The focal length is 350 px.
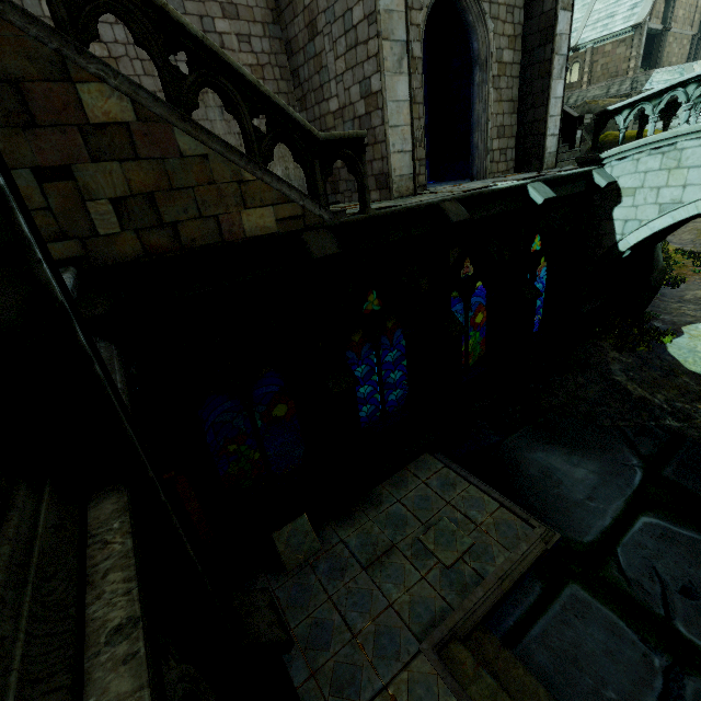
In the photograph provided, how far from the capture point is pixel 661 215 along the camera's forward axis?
9719 mm

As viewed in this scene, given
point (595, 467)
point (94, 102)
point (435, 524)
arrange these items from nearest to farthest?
point (94, 102) < point (435, 524) < point (595, 467)

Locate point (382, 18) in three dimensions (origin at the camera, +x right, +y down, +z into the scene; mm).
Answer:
(667, -6865, 7238)

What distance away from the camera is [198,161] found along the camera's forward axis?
4629mm

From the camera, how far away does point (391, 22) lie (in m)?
7.37

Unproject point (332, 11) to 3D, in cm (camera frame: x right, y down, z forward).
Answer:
(-42, -784, 811)

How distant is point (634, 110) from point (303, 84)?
919cm

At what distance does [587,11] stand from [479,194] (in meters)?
49.5

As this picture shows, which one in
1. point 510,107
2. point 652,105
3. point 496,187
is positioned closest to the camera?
point 496,187

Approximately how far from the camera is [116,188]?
13.9 ft

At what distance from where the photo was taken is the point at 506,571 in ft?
21.2

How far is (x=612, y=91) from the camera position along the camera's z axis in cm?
3581

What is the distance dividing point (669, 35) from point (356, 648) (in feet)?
190

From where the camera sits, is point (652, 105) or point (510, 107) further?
point (510, 107)

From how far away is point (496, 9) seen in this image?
10055 mm

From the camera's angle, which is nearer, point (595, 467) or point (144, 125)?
point (144, 125)

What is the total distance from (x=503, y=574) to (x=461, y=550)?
31.0 inches

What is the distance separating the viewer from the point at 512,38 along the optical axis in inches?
421

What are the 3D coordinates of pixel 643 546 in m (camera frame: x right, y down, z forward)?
(5.71, 3.81, 6.83)

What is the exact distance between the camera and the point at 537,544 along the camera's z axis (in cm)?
687

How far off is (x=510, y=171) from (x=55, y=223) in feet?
43.7

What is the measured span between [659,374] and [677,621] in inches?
305

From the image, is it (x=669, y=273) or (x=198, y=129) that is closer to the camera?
(x=198, y=129)
